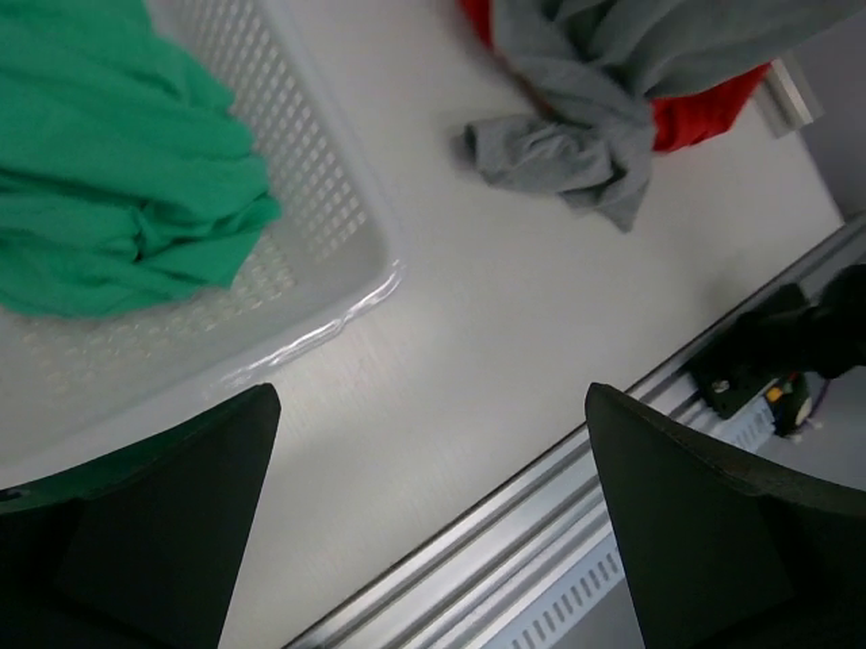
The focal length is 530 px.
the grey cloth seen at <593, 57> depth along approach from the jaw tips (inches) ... 15.8
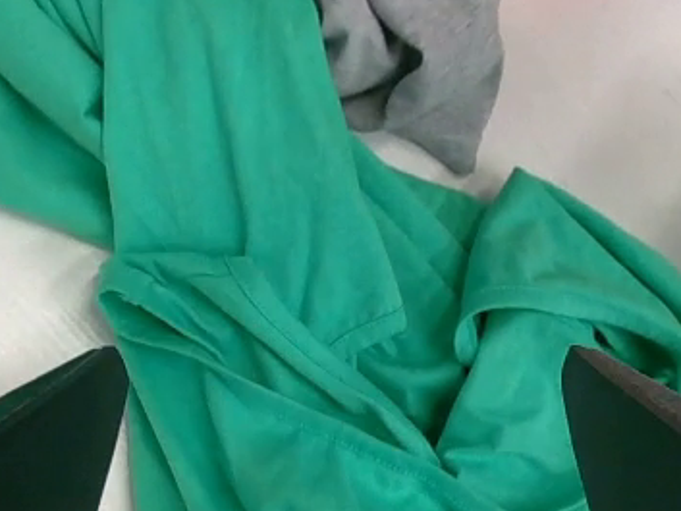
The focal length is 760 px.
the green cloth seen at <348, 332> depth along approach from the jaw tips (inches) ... 3.7
